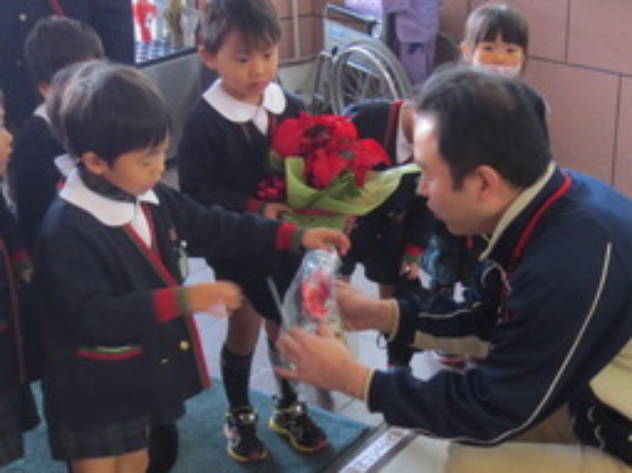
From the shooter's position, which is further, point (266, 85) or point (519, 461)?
point (266, 85)

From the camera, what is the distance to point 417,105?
1.70m

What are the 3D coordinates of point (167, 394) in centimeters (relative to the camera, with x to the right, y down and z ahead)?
(-25, 27, 185)

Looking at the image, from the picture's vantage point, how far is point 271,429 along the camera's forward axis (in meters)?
2.63

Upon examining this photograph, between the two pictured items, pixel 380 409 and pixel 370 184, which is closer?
pixel 380 409

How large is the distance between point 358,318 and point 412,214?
527mm

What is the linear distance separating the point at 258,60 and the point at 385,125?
345mm

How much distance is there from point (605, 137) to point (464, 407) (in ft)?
8.34

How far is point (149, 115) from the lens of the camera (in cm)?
172

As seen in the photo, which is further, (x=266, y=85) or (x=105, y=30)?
(x=105, y=30)

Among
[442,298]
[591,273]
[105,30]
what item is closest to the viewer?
[591,273]

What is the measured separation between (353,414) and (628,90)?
1852 millimetres

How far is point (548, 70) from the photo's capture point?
4.08m

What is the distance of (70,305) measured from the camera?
1736mm

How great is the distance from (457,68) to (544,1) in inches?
96.8

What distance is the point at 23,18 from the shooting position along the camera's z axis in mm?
2672

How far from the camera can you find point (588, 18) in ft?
12.8

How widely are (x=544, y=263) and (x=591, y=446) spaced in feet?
1.36

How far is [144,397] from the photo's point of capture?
5.99ft

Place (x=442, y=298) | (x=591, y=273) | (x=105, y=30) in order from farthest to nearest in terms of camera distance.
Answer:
(x=105, y=30) → (x=442, y=298) → (x=591, y=273)

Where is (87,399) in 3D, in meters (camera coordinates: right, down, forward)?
(-0.38, 0.27, 1.79)

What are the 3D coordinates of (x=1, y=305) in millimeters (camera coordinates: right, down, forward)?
(-540, 119, 1855)

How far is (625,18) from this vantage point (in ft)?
12.4
